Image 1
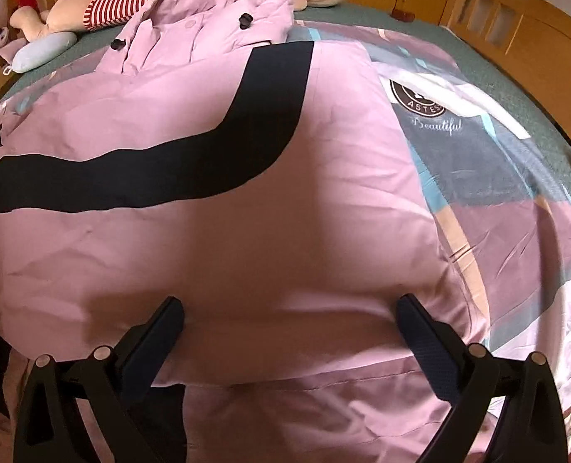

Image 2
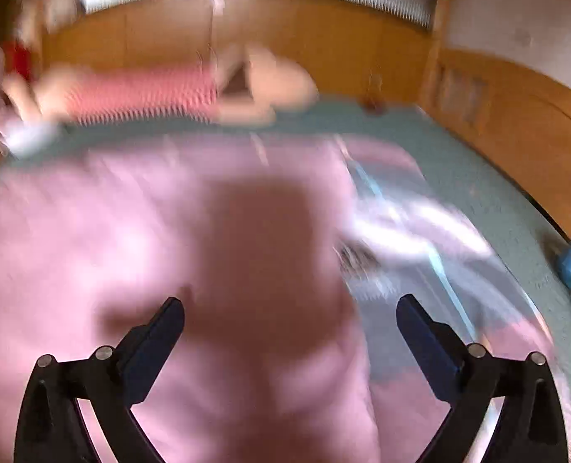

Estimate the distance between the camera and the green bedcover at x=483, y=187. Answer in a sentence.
The green bedcover at x=483, y=187 sits about 54.7 centimeters away.
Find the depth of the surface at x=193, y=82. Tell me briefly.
65.1 centimeters, roughly.
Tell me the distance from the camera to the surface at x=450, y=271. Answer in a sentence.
I'd say 29.7 centimeters.
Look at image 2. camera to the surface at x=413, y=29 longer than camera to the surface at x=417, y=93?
No.
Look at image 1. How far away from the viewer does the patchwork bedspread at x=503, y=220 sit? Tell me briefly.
Around 18.6 centimeters.
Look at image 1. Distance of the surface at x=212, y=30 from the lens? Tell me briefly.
About 21.9 centimeters from the camera.
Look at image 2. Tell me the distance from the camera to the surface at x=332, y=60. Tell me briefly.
94.9 centimeters.
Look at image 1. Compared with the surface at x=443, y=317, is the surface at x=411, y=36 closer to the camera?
No.
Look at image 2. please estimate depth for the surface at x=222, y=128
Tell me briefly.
59.4 centimeters from the camera.
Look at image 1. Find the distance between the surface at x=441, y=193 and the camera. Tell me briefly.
18.7 centimeters, roughly.
